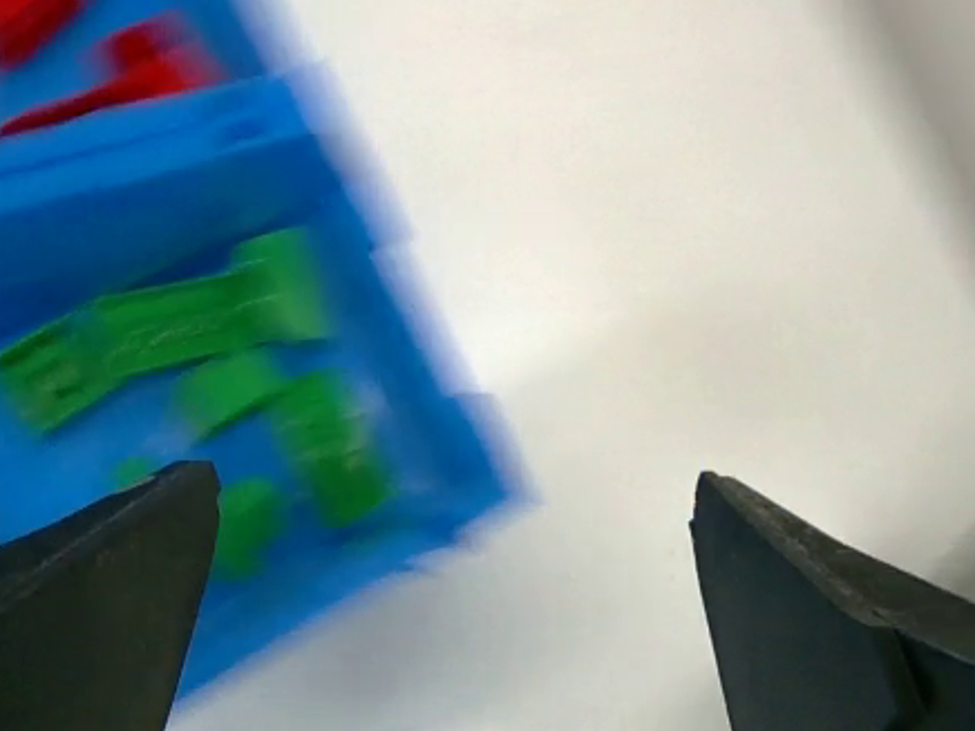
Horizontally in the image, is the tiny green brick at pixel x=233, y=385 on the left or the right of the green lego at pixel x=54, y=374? Right.
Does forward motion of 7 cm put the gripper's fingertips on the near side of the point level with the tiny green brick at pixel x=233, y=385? Yes.
